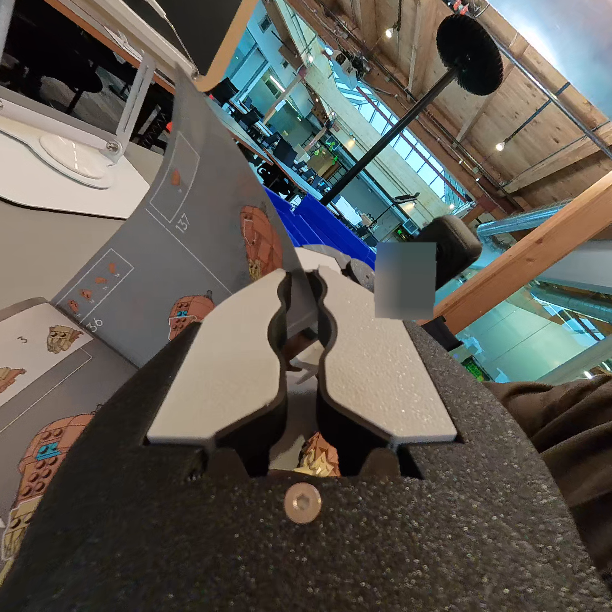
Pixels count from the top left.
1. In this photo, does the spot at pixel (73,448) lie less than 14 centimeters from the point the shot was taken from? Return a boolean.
True
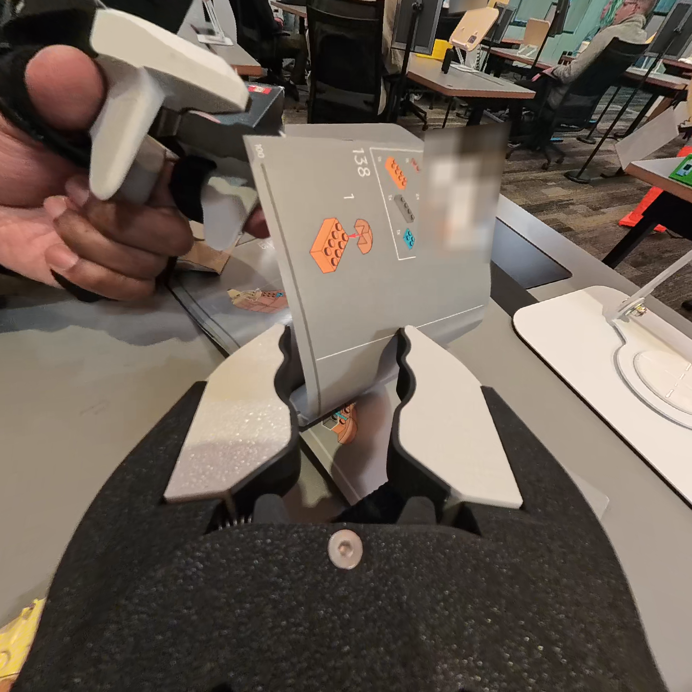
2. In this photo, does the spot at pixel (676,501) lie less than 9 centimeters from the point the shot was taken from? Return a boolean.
False
